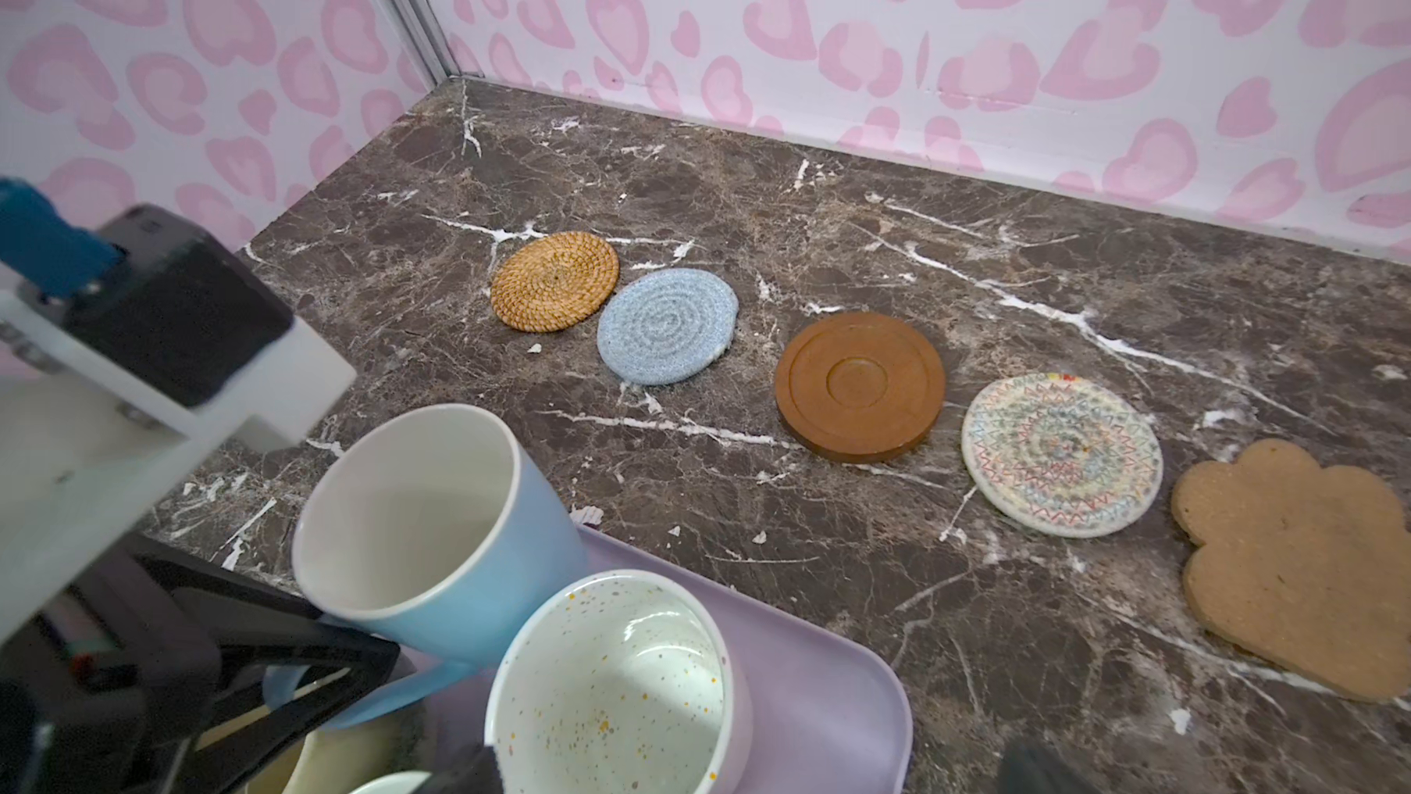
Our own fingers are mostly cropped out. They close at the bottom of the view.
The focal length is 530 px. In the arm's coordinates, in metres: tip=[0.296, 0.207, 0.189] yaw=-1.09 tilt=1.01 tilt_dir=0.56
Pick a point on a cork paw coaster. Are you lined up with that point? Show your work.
Cork paw coaster: at (1314, 569)
Where the gripper would land, going straight down: (787, 789)
Error right in the image ~ 0.269 m
Error up in the image ~ 0.088 m
Image right, in the arm's axes = (cos(yaw), sin(yaw)) = (cos(-1.09), sin(-1.09)) = (0.462, -0.887)
Image up, in the arm's axes = (-sin(yaw), cos(yaw)) = (0.887, 0.462)
Move = error right * image right + error up * image up = 0.269 * (0.462, -0.887) + 0.088 * (0.887, 0.462) = (0.202, -0.198) m
Target = tip + move = (0.296, 0.207) + (0.202, -0.198) = (0.498, 0.009) m
Distance to move = sqrt(0.202**2 + (-0.198)**2) = 0.283 m
Lined up (within 0.02 m)? 0.283 >= 0.02, so no
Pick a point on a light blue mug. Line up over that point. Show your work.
Light blue mug: at (454, 528)
Where the gripper would land, going straight down: (787, 789)
Error right in the image ~ -0.147 m
Error up in the image ~ 0.100 m
Image right, in the arm's axes = (cos(yaw), sin(yaw)) = (cos(-1.09), sin(-1.09)) = (0.462, -0.887)
Image up, in the arm's axes = (-sin(yaw), cos(yaw)) = (0.887, 0.462)
Move = error right * image right + error up * image up = -0.147 * (0.462, -0.887) + 0.100 * (0.887, 0.462) = (0.021, 0.177) m
Target = tip + move = (0.296, 0.207) + (0.021, 0.177) = (0.317, 0.384) m
Distance to move = sqrt(0.021**2 + 0.177**2) = 0.178 m
Lined up before the move (within 0.02 m)? 0.178 >= 0.02, so no
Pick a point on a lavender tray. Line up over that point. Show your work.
Lavender tray: at (818, 731)
Where the gripper would land, going straight down: (787, 789)
Error right in the image ~ 0.016 m
Error up in the image ~ 0.023 m
Image right, in the arm's axes = (cos(yaw), sin(yaw)) = (cos(-1.09), sin(-1.09)) = (0.462, -0.887)
Image up, in the arm's axes = (-sin(yaw), cos(yaw)) = (0.887, 0.462)
Move = error right * image right + error up * image up = 0.016 * (0.462, -0.887) + 0.023 * (0.887, 0.462) = (0.028, -0.004) m
Target = tip + move = (0.296, 0.207) + (0.028, -0.004) = (0.324, 0.203) m
Distance to move = sqrt(0.028**2 + (-0.004)**2) = 0.028 m
Lined up before the move (within 0.02 m)? 0.028 >= 0.02, so no
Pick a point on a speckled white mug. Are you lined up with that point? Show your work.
Speckled white mug: at (607, 713)
Where the gripper would land, going straight down: (787, 789)
Error right in the image ~ -0.090 m
Error up in the image ~ 0.033 m
Image right, in the arm's axes = (cos(yaw), sin(yaw)) = (cos(-1.09), sin(-1.09)) = (0.462, -0.887)
Image up, in the arm's axes = (-sin(yaw), cos(yaw)) = (0.887, 0.462)
Move = error right * image right + error up * image up = -0.090 * (0.462, -0.887) + 0.033 * (0.887, 0.462) = (-0.012, 0.095) m
Target = tip + move = (0.296, 0.207) + (-0.012, 0.095) = (0.284, 0.302) m
Distance to move = sqrt((-0.012)**2 + 0.095**2) = 0.096 m
Lined up (within 0.02 m)? 0.096 >= 0.02, so no
